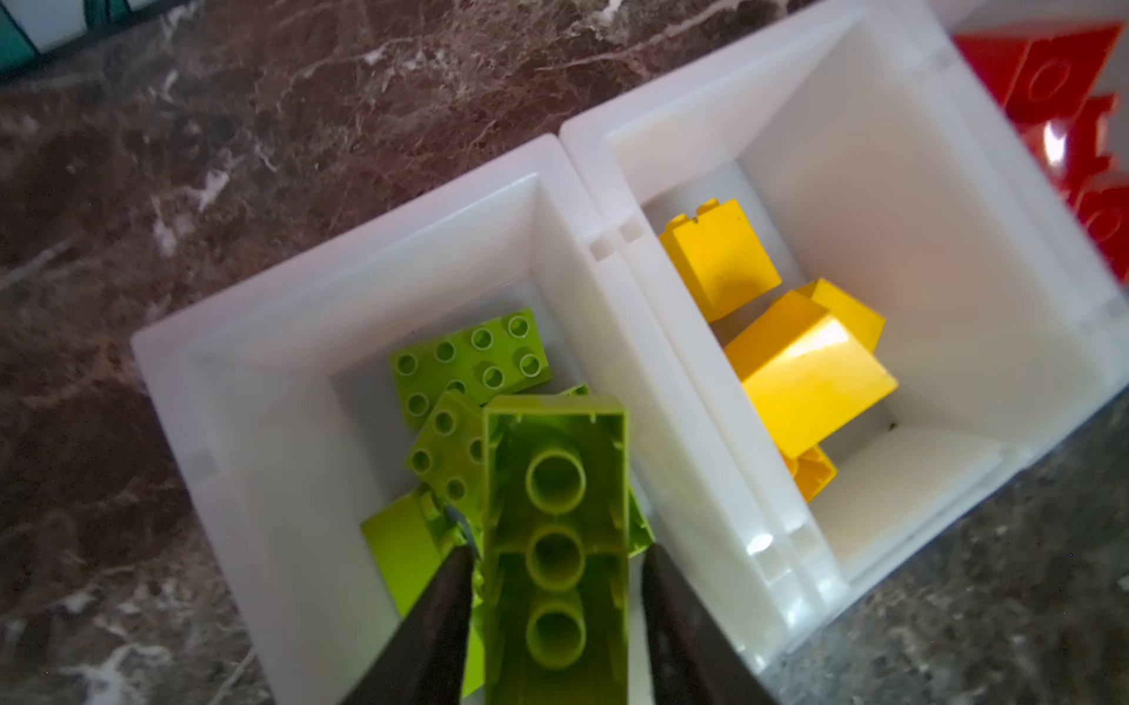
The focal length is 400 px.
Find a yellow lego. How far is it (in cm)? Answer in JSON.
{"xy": [715, 251], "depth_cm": 16.0}
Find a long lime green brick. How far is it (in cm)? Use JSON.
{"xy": [488, 361], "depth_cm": 16.7}
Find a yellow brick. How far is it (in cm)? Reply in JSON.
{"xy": [809, 373], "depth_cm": 12.6}
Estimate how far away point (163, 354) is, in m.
0.10
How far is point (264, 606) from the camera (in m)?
0.09
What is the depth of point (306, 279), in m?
0.10
